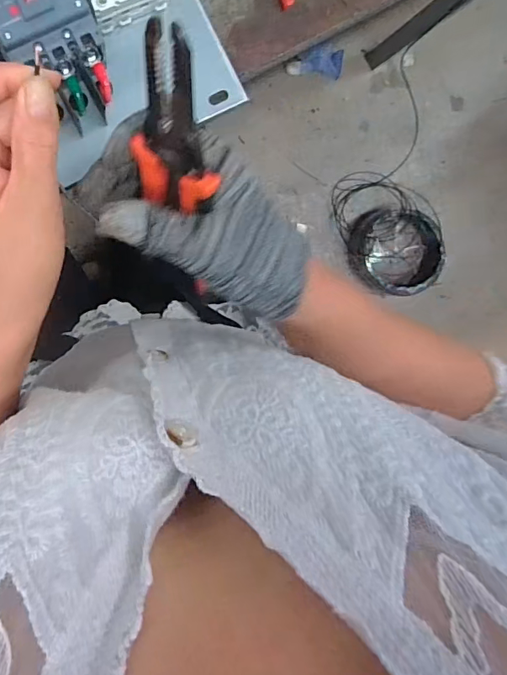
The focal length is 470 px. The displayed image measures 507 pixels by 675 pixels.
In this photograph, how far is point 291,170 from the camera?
1.138 meters

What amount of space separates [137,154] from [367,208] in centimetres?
102.8

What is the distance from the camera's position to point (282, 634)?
185mm

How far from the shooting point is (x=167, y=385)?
256 millimetres

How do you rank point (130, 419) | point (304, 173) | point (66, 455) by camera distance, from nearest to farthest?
point (66, 455)
point (130, 419)
point (304, 173)

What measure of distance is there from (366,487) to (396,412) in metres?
0.052

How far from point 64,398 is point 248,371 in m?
0.095

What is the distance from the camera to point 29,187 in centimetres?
19.9

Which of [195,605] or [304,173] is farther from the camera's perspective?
[304,173]

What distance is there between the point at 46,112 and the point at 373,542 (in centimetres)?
22.3

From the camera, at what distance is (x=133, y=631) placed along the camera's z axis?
0.575ft

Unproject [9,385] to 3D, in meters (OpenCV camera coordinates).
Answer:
(-0.143, 0.026, 0.261)

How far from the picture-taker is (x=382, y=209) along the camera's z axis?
118.0 centimetres

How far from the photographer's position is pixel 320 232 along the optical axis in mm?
1197

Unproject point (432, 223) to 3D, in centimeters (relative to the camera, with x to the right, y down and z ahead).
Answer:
(40.7, -29.4, 120.5)

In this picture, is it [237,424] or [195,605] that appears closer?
[195,605]

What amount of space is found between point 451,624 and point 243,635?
0.065 metres

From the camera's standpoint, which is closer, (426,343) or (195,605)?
(195,605)

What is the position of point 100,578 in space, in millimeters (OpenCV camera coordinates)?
(-59, 85, 184)

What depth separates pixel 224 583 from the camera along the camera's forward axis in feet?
0.648

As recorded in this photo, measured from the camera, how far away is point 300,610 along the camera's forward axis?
0.190 m

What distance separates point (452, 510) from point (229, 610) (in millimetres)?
89

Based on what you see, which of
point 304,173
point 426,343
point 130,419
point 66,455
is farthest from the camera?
point 304,173
